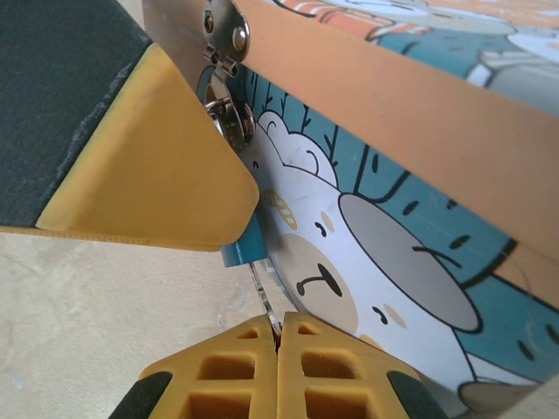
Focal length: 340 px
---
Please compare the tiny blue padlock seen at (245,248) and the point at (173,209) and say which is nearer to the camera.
The point at (173,209)
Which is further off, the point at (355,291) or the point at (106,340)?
The point at (106,340)
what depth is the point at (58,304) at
Approximately 20.5 centimeters
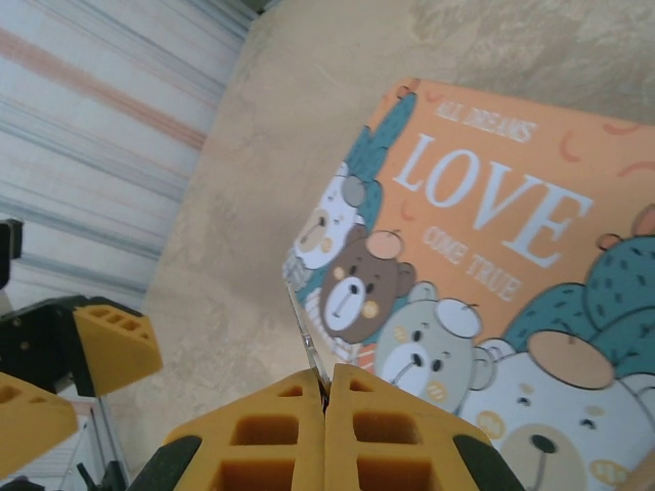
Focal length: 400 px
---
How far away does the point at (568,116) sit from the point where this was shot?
Approximately 13.0 centimeters
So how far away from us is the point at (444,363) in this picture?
Approximately 13.5 centimeters
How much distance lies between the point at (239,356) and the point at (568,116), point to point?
Approximately 33.5 centimeters
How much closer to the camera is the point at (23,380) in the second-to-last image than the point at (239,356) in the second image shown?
19.9 centimeters
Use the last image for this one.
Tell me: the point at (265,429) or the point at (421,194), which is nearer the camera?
The point at (265,429)
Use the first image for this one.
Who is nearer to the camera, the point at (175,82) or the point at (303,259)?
The point at (175,82)
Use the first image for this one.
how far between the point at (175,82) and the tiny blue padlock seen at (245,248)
Approximately 4.5 centimeters
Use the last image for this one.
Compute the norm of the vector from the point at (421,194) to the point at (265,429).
Approximately 12.1 centimeters
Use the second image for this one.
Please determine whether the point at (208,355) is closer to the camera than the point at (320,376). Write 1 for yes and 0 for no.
0
